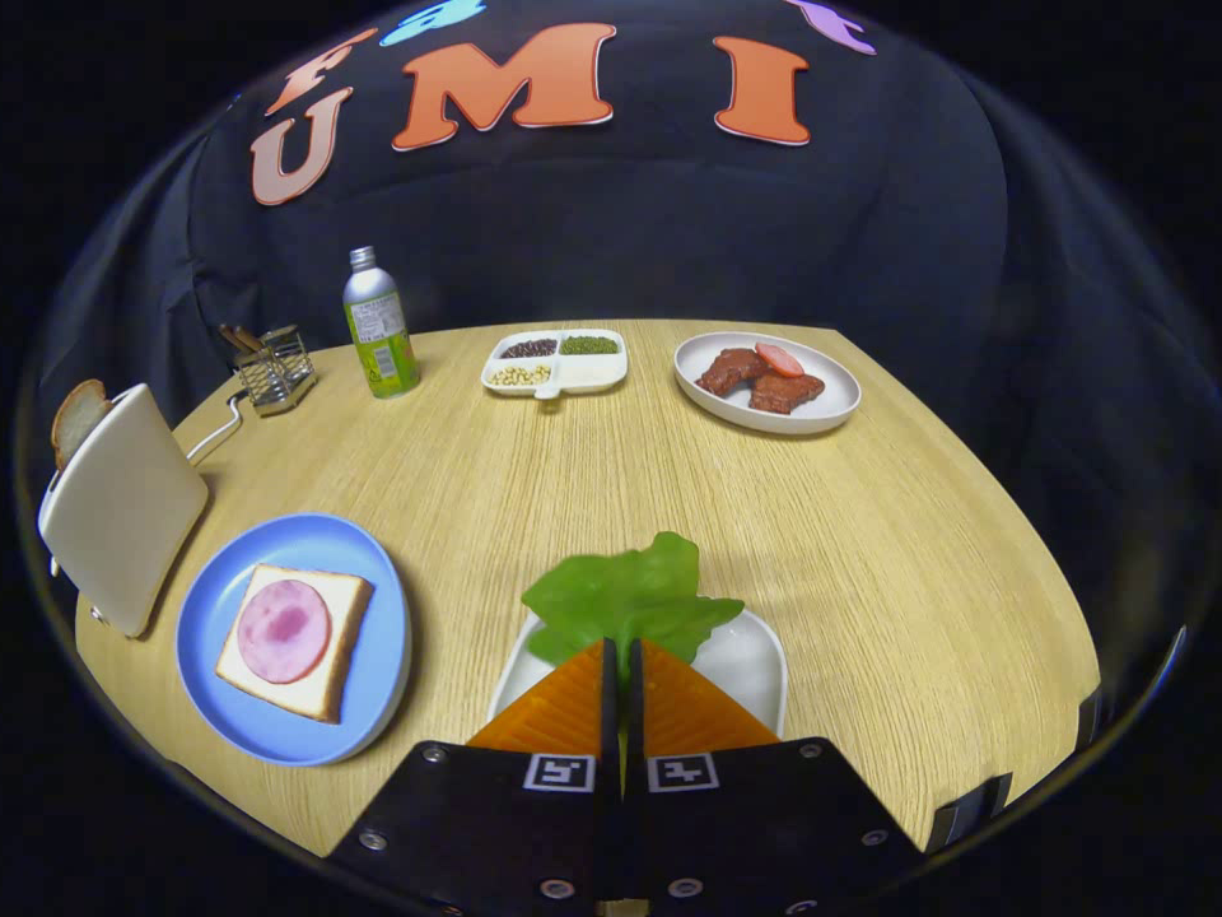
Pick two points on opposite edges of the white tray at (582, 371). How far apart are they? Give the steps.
Actual span ≈ 16.5 cm
Opposite edges: (484, 367), (627, 360)
Span in the image = √((627 - 484)² + (367 - 360)²) = 143 px
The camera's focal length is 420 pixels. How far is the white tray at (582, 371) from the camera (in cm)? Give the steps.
Distance from the camera = focal length · actual span / span in the image = 420 · 16.5 / 143 = 48.5 cm
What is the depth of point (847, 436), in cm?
37.2
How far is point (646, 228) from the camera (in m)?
0.555
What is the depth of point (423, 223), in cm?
52.1
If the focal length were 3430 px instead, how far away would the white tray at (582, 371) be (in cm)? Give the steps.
Distance from the camera = focal length · actual span / span in the image = 3430 · 16.5 / 143 = 395.8 cm
